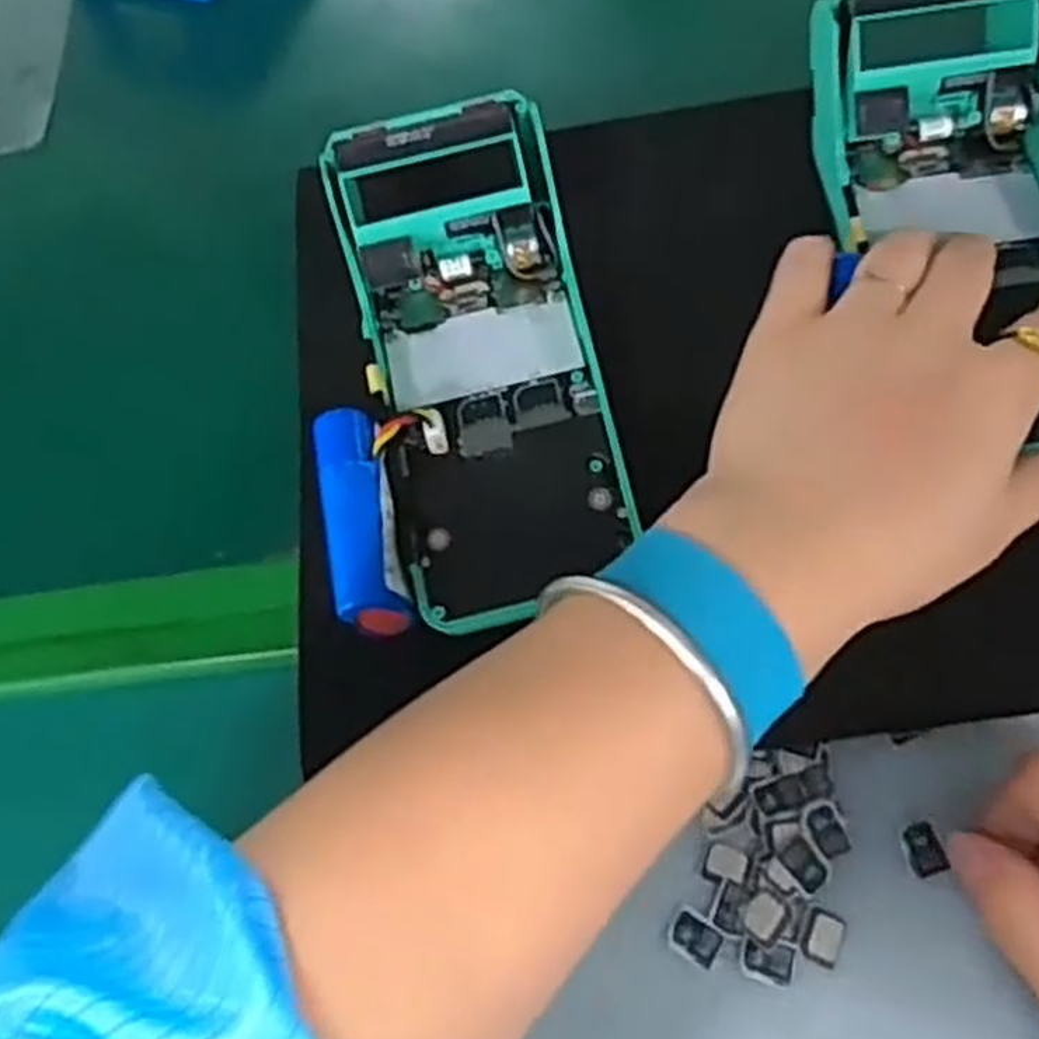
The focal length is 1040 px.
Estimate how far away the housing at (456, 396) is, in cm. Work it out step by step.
Edge pixels: (380, 122), (501, 628)
Actual span ≈ 16.7 cm
Span in pixels = sqrt((501 - 380)^2 + (628 - 122)^2) = 520 px
Distance from the camera = focal length * actual span / span in pixels = 1040 * 16.7 / 520 = 33.4 cm
